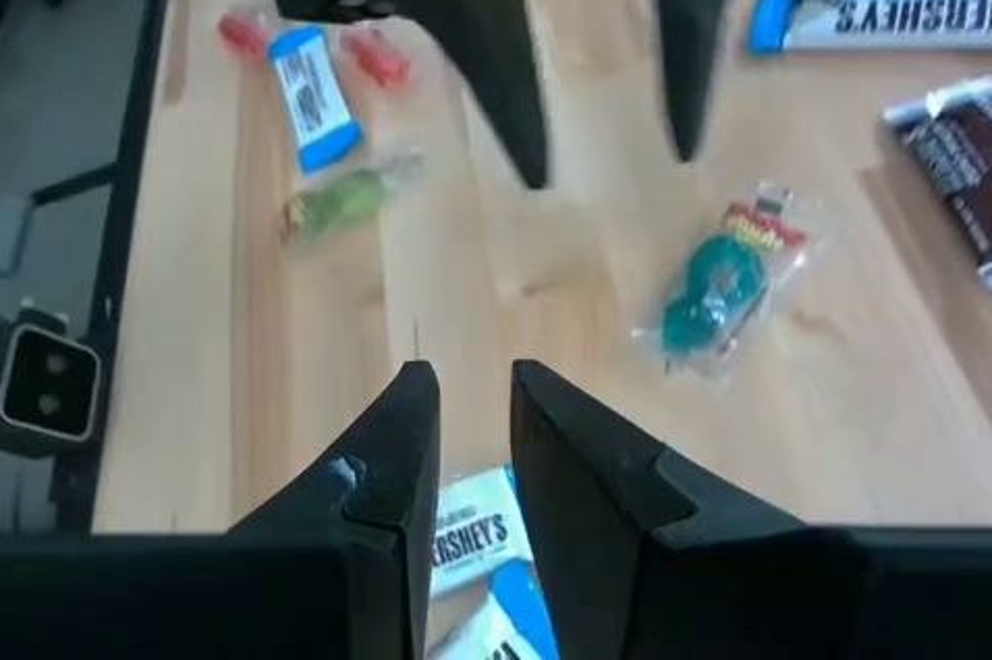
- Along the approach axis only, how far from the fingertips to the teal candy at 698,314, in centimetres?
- About 11.0 cm
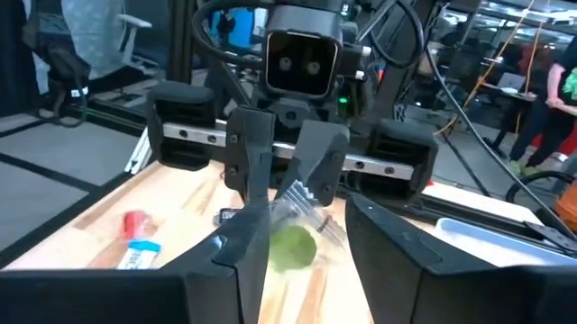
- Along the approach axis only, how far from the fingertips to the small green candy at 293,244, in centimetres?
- About 1.3 cm
